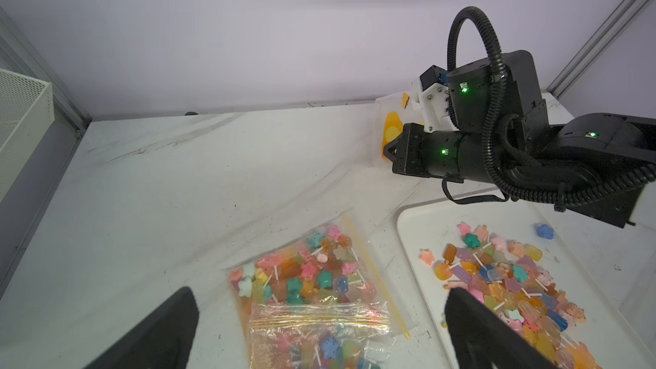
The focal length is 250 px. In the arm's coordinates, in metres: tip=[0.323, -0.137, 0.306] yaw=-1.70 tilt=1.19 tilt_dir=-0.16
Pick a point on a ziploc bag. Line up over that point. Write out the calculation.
Ziploc bag: pixel (321, 346)
Going straight down, the gripper lands at: (307, 363)
Offset right in the image ≈ 0.016 m
Offset up in the image ≈ 0.016 m
Image right, in the arm's axes = (cos(yaw), sin(yaw)) = (cos(-1.70), sin(-1.70)) = (-0.129, -0.992)
Image up, in the arm's axes = (-sin(yaw), cos(yaw)) = (0.992, -0.129)
Move = offset right × image right + offset up × image up = 0.016 × (-0.129, -0.992) + 0.016 × (0.992, -0.129) = (0.014, -0.018) m
Goal = tip + move = (0.323, -0.137) + (0.014, -0.018) = (0.337, -0.155) m
Distance to move = √(0.014² + (-0.018)²) = 0.023 m
Lined up to begin with (within 0.02 m)? 0.023 ≥ 0.02, so no
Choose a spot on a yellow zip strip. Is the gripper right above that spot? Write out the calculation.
Yellow zip strip: pixel (348, 223)
Going straight down, the gripper lands at: (307, 363)
Offset right in the image ≈ 0.061 m
Offset up in the image ≈ 0.176 m
Image right, in the arm's axes = (cos(yaw), sin(yaw)) = (cos(-1.70), sin(-1.70)) = (-0.129, -0.992)
Image up, in the arm's axes = (-sin(yaw), cos(yaw)) = (0.992, -0.129)
Move = offset right × image right + offset up × image up = 0.061 × (-0.129, -0.992) + 0.176 × (0.992, -0.129) = (0.167, -0.083) m
Goal = tip + move = (0.323, -0.137) + (0.167, -0.083) = (0.490, -0.220) m
Distance to move = √(0.167² + (-0.083)²) = 0.186 m
Lined up (within 0.02 m)? 0.186 ≥ 0.02, so no
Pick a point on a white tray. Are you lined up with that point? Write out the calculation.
White tray: pixel (428, 223)
Going straight down, the gripper lands at: (307, 363)
Offset right in the image ≈ 0.198 m
Offset up in the image ≈ 0.180 m
Image right, in the arm's axes = (cos(yaw), sin(yaw)) = (cos(-1.70), sin(-1.70)) = (-0.129, -0.992)
Image up, in the arm's axes = (-sin(yaw), cos(yaw)) = (0.992, -0.129)
Move = offset right × image right + offset up × image up = 0.198 × (-0.129, -0.992) + 0.180 × (0.992, -0.129) = (0.153, -0.220) m
Goal = tip + move = (0.323, -0.137) + (0.153, -0.220) = (0.476, -0.357) m
Distance to move = √(0.153² + (-0.220)²) = 0.268 m
Lined up (within 0.02 m)? 0.268 ≥ 0.02, so no
